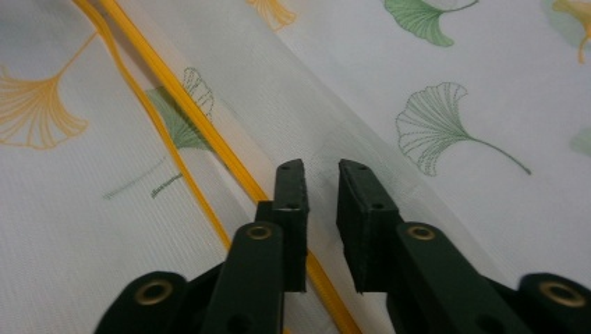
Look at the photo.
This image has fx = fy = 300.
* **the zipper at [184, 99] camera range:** 129 mm
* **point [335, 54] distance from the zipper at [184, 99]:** 77 mm
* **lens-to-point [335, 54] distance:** 153 mm
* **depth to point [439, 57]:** 159 mm
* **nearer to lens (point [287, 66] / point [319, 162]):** point [319, 162]
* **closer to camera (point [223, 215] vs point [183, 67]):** point [223, 215]
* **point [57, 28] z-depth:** 143 mm
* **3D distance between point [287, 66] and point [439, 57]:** 82 mm
